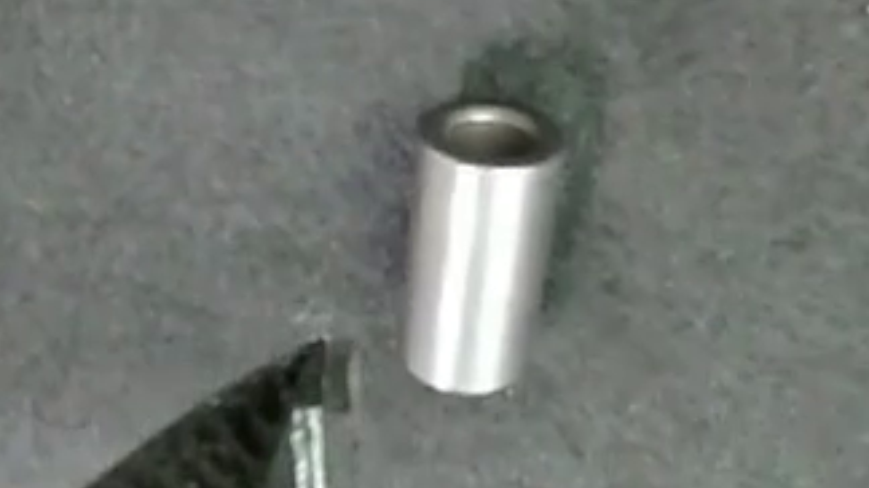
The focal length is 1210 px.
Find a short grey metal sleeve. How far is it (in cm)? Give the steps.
Pixel: (486, 242)
Edge pixels: (470, 396), (496, 99)
Span in pixels = sqrt((496 - 470)^2 + (396 - 99)^2) = 298 px
True span: about 3.8 cm
Distance = focal length * true span / span in pixels = 1210 * 3.8 / 298 = 15.4 cm
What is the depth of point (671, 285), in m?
0.158
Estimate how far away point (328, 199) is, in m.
0.167
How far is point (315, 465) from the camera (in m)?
0.119
